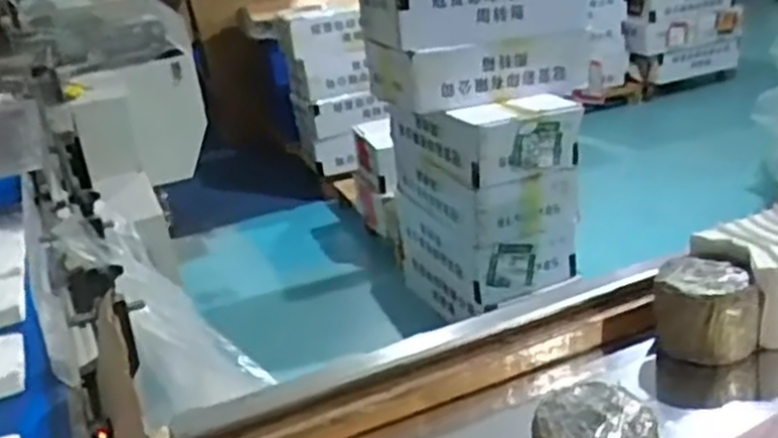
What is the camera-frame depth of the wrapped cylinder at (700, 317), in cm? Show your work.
Edge pixels: (706, 258), (706, 366)
Actual size across the line of sight ≈ 10.4 cm
Size in the image = 366 − 258 = 108 px
Focal length ≈ 800 px
Depth = focal length × actual size ÷ size in the image = 800 × 10.4 ÷ 108 = 77.0 cm
